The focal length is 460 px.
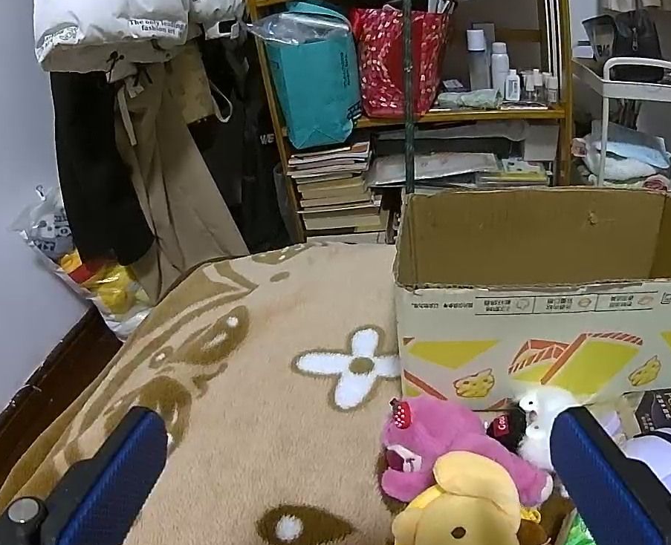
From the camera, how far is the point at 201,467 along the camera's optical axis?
312mm

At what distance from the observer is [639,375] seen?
0.270 m

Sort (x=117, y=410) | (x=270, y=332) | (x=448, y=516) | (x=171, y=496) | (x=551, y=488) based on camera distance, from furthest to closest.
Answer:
(x=270, y=332), (x=117, y=410), (x=171, y=496), (x=551, y=488), (x=448, y=516)

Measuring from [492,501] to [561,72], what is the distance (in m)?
0.971

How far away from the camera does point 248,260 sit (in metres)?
0.598

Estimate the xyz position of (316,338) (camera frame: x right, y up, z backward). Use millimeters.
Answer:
(-18, -60, -417)

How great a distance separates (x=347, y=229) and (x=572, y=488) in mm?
1086

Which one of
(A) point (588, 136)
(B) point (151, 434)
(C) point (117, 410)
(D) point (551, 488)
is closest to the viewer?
(B) point (151, 434)

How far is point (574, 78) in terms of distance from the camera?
3.049 feet

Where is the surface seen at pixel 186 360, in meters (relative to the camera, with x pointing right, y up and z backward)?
(-0.144, -0.084, -0.423)

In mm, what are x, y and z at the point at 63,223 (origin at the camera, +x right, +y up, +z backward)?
(-652, 119, -957)

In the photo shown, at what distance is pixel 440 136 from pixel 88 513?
1102 mm

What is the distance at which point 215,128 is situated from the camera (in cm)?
110.7

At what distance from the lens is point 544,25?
3.250ft

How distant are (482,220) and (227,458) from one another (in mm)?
285

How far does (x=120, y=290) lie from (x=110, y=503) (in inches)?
43.33

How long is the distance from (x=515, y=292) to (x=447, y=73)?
3.256ft

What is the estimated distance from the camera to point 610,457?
76 millimetres

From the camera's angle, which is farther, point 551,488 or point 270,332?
point 270,332

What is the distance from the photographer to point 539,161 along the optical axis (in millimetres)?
1045

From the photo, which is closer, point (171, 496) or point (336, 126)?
point (171, 496)

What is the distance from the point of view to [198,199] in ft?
3.521

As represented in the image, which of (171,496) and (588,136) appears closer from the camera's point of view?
(171,496)
